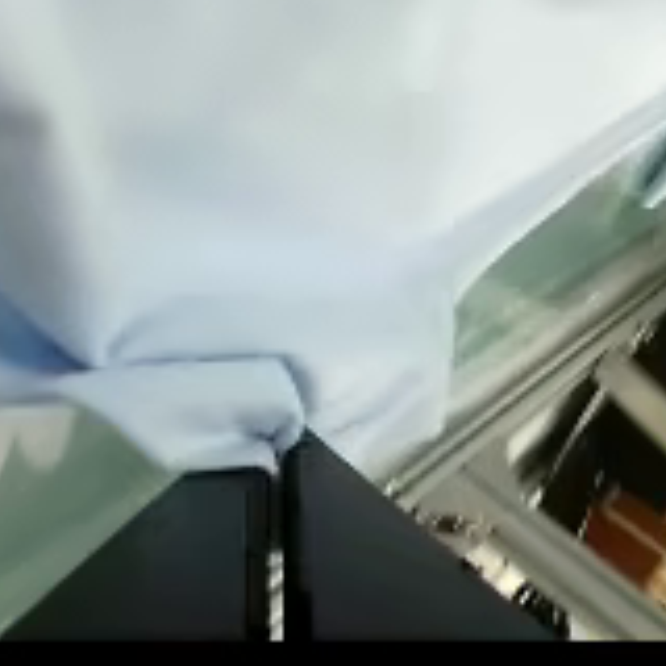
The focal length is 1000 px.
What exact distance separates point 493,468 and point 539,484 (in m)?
0.207

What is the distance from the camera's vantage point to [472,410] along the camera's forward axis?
480 mm

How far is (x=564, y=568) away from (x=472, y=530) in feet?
0.144

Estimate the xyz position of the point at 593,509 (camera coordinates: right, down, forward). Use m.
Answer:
(0.171, 0.116, 0.668)

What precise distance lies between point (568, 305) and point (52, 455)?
1.120ft

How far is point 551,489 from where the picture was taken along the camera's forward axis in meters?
0.688

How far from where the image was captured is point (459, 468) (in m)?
0.486

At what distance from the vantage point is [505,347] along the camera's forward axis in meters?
0.460

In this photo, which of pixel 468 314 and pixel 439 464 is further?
pixel 439 464

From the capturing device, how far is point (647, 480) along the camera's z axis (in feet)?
2.170

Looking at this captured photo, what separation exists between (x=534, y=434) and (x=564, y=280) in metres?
0.169

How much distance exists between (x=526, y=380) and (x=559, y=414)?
4.50 inches

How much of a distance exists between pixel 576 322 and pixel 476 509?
0.419 ft

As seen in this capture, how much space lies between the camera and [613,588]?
1.501ft

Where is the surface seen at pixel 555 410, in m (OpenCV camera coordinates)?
(0.134, 0.046, 0.612)

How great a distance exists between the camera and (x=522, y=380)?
1.716 ft

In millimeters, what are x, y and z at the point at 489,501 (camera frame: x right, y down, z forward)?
(74, 80, 481)

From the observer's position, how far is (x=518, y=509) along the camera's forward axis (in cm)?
48.0

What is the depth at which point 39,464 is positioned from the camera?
215 millimetres
